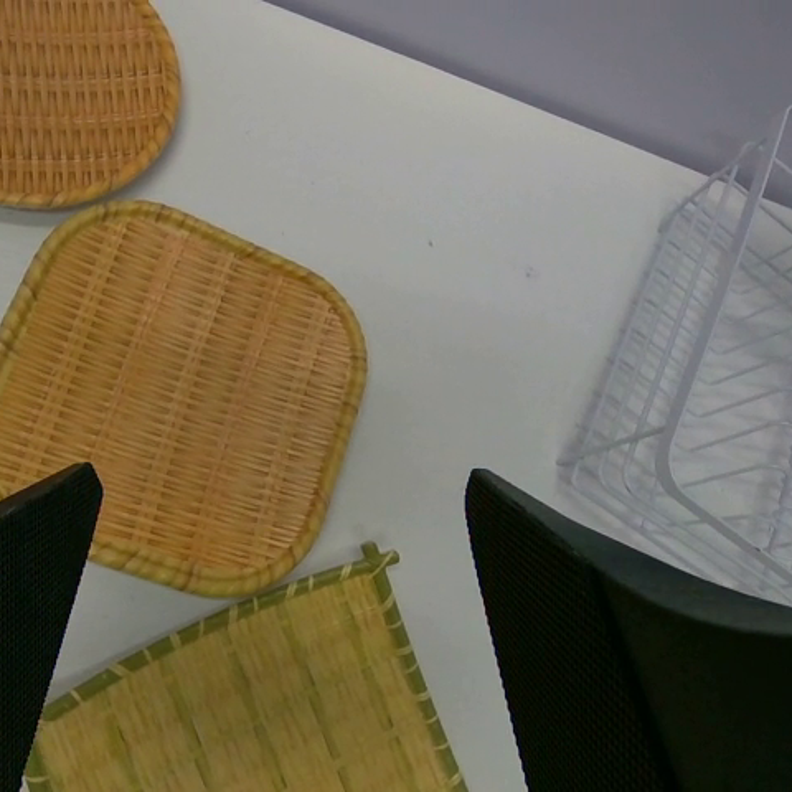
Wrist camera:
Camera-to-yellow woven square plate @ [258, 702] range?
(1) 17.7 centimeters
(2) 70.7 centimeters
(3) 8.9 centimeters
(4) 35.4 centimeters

(4) 35.4 centimeters

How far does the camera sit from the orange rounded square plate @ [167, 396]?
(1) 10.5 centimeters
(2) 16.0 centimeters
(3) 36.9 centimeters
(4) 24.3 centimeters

(3) 36.9 centimeters

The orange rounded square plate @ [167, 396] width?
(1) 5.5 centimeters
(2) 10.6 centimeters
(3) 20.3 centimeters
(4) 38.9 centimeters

(3) 20.3 centimeters

